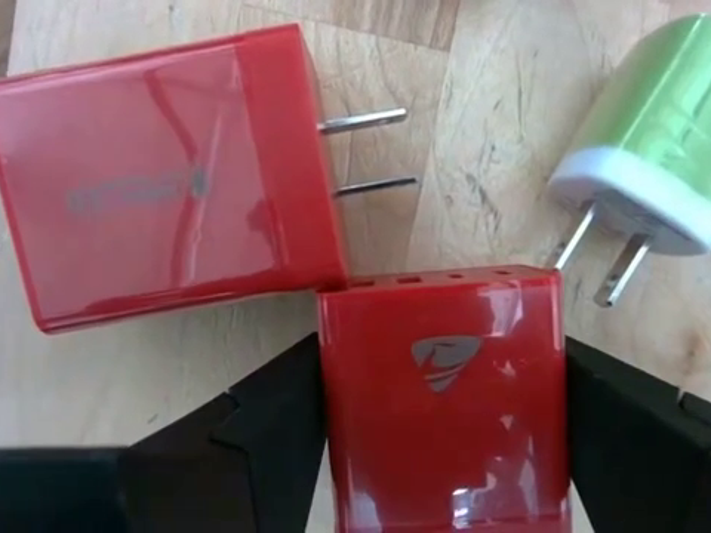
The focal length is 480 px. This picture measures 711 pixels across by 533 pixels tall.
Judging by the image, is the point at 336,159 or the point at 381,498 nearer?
the point at 381,498

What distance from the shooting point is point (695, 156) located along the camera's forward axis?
0.268ft

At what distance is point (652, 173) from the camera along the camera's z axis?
8.3 centimetres

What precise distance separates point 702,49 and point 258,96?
7.8cm

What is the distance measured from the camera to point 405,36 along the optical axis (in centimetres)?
10.5

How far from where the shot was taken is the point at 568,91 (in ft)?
0.35

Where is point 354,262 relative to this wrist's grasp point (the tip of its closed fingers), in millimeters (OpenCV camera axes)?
(-18, -20, 2)

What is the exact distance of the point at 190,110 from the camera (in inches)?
3.19

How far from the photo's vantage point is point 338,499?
0.275ft

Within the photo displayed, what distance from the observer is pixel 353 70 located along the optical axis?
0.11 meters

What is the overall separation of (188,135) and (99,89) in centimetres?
1.6

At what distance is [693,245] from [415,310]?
0.184 feet

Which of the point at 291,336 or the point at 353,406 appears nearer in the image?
the point at 353,406

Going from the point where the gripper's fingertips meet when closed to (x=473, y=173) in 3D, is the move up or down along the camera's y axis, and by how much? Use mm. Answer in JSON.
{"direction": "up", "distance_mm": 40}

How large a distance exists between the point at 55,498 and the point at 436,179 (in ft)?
0.29

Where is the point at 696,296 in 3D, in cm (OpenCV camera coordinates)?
(8.4, 0.7, 11.1)

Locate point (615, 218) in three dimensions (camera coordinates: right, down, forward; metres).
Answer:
(0.056, -0.010, 0.099)

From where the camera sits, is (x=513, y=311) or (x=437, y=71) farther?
(x=437, y=71)

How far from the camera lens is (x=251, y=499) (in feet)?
0.20

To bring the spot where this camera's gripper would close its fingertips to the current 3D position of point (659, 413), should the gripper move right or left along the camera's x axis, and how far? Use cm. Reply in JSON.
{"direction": "right", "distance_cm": 2.4}

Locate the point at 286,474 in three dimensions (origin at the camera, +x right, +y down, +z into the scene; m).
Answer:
(-0.010, 0.032, 0.074)

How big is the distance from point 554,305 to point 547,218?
0.04 meters

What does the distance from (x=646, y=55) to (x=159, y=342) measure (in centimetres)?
12.0

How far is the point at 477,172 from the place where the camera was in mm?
108

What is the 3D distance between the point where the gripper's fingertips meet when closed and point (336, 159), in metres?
0.05
